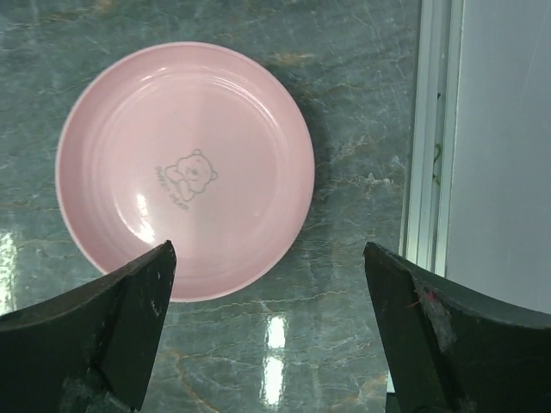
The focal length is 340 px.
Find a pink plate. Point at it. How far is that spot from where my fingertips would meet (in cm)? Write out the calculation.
Where the fingertips would meet: pixel (269, 254), depth ≈ 14.9 cm
Pink plate: pixel (184, 150), depth ≈ 27.8 cm
Forward = object depth - fingertip depth = 27.8 - 14.9 = 12.9 cm
Right of the fingertips ≈ -7.2 cm
Down from the fingertips ≈ -6.8 cm
Distance = √(forward² + right² + down²) = √(12.9² + (-7.2)² + (-6.8)²) = 16.3 cm
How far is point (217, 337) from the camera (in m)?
0.280
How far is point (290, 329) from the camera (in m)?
0.279
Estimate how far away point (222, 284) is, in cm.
26.1
